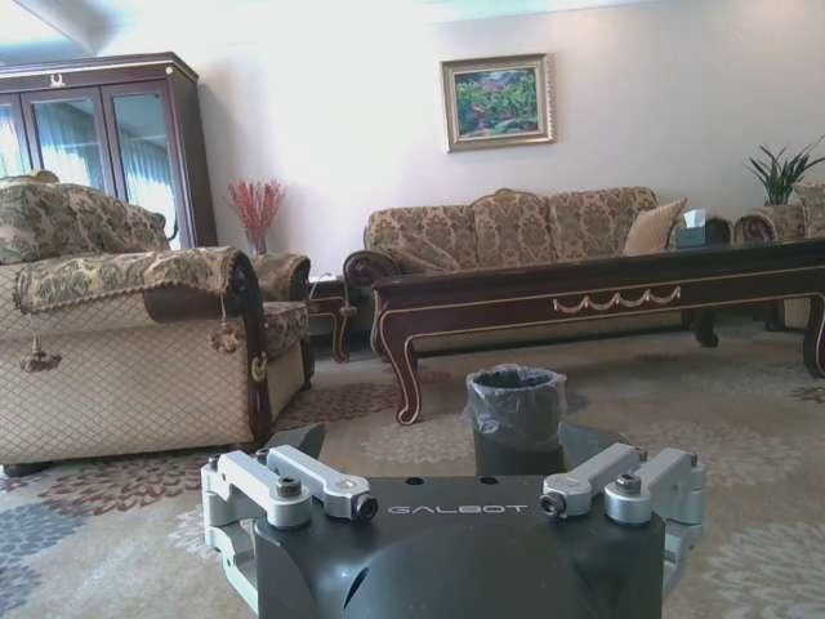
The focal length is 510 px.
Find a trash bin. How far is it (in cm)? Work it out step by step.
Pixel: (517, 405)
Edge pixels: (472, 420), (558, 420)
Span in pixels = 558 - 472 = 86 px
Actual span ≈ 19.5 cm
Depth = focal length × actual span / span in pixels = 510 × 19.5 / 86 = 115.6 cm
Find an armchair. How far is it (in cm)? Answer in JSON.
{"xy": [142, 347], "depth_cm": 153.2}
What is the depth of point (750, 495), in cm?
106.6
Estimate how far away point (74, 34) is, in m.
3.416
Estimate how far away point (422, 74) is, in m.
3.696
